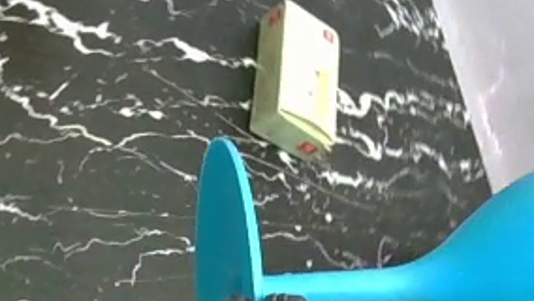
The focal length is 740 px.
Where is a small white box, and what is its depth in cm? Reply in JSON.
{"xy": [292, 117], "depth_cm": 51.2}
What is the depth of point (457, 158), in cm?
72.2
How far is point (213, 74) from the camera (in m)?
0.525
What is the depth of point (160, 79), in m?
0.487
